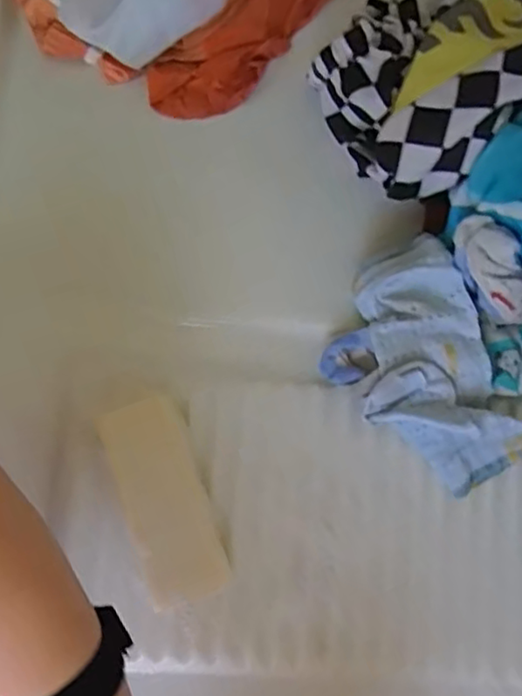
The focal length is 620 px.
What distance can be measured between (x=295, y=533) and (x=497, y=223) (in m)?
0.23

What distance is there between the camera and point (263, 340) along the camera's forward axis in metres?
0.44

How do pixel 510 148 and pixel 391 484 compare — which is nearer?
pixel 510 148

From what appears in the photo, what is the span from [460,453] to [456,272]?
0.12 metres

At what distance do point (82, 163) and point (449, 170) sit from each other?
262mm

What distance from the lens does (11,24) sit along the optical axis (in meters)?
0.49

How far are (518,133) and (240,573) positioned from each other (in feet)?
1.01

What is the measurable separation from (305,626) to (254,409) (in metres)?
0.14

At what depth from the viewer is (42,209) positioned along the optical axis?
46.6 centimetres

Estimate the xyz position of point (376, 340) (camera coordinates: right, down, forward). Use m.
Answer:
(0.074, -0.005, 0.402)

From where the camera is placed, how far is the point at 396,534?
41.3 cm

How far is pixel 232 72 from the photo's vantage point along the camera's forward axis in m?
0.47

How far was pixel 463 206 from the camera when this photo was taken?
0.40 m

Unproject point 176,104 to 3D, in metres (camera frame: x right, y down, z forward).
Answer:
(-0.063, -0.181, 0.474)

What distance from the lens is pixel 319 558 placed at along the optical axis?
15.79 inches

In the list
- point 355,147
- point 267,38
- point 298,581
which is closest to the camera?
point 298,581

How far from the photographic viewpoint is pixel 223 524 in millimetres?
402

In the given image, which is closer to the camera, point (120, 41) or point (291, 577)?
point (291, 577)

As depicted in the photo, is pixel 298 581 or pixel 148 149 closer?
pixel 298 581

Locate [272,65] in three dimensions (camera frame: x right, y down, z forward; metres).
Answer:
(0.009, -0.211, 0.481)

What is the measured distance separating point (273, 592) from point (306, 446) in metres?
0.10

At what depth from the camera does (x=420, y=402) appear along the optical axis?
0.39 metres

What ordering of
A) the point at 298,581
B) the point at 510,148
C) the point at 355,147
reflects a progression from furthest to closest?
the point at 355,147, the point at 298,581, the point at 510,148
